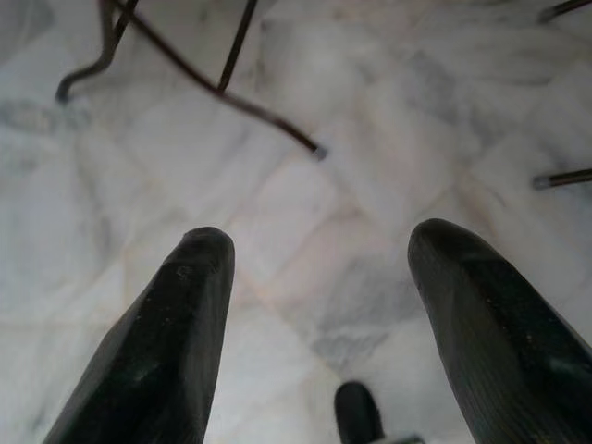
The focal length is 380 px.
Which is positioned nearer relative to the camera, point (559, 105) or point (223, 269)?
point (223, 269)

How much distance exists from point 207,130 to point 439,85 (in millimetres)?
516

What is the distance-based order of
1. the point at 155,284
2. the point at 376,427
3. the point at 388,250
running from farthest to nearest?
1. the point at 388,250
2. the point at 376,427
3. the point at 155,284

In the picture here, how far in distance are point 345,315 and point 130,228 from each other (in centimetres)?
45.9

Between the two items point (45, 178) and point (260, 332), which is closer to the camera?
point (260, 332)

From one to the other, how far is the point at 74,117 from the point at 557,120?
106.8 centimetres

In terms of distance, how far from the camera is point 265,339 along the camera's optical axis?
0.662m

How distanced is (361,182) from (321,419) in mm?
434

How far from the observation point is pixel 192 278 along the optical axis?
0.228ft

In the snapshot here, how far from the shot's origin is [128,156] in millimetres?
818

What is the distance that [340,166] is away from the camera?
2.520ft

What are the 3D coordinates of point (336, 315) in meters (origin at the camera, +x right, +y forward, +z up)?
(0.067, 0.666, -0.164)

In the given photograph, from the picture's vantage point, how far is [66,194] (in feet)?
2.644

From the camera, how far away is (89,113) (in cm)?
85.8

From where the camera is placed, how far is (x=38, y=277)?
75.1 centimetres

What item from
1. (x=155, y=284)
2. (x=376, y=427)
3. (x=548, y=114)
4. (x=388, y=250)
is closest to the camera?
(x=155, y=284)

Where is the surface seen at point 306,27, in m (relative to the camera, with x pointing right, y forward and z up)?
(0.020, 0.876, 0.458)

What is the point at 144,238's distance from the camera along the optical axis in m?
0.751

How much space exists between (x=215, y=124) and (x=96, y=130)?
27.4 cm

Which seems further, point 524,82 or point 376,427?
point 524,82

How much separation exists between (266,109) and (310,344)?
497 mm

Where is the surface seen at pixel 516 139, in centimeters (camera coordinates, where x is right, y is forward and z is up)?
(46.3, 79.3, 17.8)

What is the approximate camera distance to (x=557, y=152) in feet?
2.583
